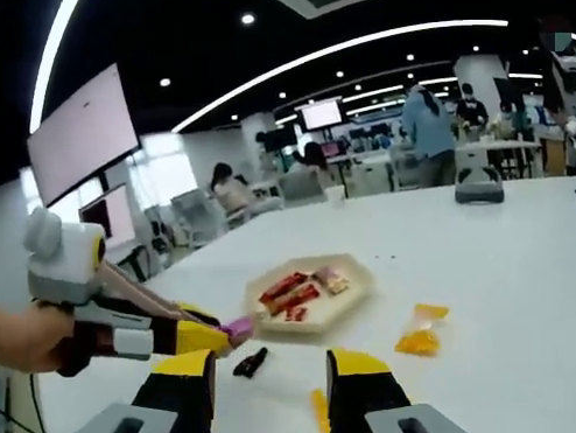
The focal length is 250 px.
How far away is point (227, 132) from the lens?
18.086 ft

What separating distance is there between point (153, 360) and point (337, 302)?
0.30m

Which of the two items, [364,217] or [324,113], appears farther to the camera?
[324,113]

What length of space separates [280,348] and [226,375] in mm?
78

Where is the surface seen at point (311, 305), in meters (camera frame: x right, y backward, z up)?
(0.038, -0.360, -0.135)

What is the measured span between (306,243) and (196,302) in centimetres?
32.2

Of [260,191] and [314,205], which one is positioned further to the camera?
[260,191]

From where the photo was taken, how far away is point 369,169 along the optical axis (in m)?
2.58

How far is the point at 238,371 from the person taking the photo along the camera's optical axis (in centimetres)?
25.0

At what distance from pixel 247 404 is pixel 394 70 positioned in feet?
19.38

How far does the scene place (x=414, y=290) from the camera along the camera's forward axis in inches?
12.66

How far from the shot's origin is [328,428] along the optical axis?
151mm

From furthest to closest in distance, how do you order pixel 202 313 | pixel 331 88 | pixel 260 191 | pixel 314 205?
pixel 331 88
pixel 260 191
pixel 314 205
pixel 202 313

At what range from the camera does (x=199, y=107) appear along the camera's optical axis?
4387 millimetres

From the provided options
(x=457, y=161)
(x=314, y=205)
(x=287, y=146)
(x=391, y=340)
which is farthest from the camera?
(x=287, y=146)

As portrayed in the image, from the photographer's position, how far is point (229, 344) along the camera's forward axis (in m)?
0.19

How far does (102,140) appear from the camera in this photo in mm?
638

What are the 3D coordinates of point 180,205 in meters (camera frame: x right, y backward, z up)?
(-1.050, -2.254, 0.116)

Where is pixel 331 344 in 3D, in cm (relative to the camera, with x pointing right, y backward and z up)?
(5.6, -26.8, -15.5)

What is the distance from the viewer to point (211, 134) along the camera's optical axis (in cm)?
532.3

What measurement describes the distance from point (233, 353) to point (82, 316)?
220 mm

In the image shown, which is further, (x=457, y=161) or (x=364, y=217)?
(x=457, y=161)

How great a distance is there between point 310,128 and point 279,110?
276.4 centimetres
